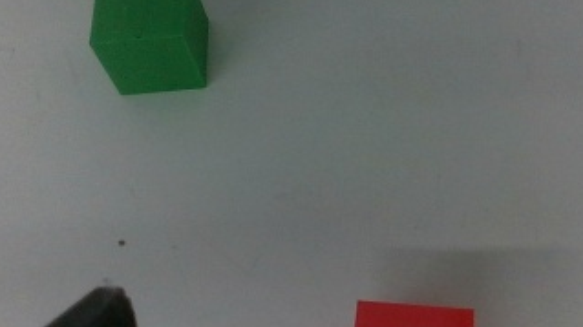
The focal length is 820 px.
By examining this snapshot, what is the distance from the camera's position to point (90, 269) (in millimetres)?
429

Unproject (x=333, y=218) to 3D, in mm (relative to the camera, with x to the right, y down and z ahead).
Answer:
(22, 28, 425)

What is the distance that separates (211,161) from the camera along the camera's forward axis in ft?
1.48

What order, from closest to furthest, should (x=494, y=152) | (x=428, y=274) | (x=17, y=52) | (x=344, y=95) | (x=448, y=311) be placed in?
(x=448, y=311) → (x=428, y=274) → (x=494, y=152) → (x=344, y=95) → (x=17, y=52)

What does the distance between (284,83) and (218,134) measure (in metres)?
0.05

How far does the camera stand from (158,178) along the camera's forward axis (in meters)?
0.45

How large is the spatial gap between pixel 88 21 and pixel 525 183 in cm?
28.1

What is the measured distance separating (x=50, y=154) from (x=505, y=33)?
0.27 meters

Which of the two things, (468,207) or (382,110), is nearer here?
(468,207)

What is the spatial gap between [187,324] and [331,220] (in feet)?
0.29

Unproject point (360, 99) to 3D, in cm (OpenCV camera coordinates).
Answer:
(3.9, -3.6, 45.9)

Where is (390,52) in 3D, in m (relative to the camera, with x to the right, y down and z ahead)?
(0.057, -0.064, 0.472)

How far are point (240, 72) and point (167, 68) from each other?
0.04 m

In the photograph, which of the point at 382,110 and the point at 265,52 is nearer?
the point at 382,110

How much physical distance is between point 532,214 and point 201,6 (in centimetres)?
22.2

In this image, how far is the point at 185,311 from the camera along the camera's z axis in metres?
0.41

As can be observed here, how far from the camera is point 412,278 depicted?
15.85 inches

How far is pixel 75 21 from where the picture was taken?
1.693 ft

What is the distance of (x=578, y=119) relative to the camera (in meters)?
0.43

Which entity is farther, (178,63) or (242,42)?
(242,42)

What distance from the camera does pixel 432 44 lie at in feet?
1.54

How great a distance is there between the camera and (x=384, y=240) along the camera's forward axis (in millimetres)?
415

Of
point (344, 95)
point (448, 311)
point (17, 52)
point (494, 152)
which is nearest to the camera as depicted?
point (448, 311)
